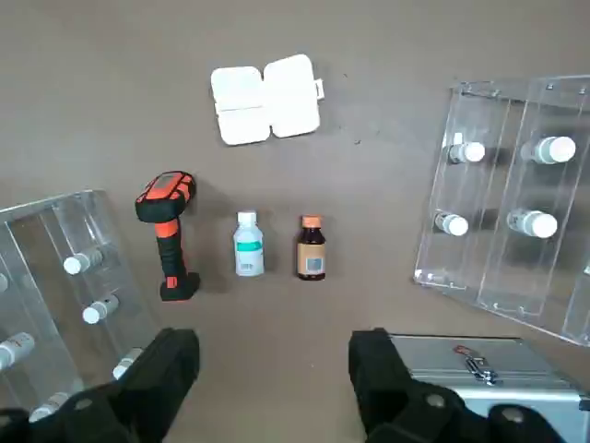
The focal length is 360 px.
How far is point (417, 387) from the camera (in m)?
0.099
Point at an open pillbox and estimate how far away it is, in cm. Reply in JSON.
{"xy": [266, 101], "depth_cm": 53.6}
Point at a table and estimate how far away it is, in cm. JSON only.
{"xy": [276, 314], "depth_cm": 61.0}
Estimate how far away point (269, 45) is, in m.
0.533
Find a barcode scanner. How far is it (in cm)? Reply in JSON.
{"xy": [169, 236], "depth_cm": 51.5}
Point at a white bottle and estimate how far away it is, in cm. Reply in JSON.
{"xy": [248, 245], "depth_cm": 54.8}
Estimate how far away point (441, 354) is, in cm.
54.5
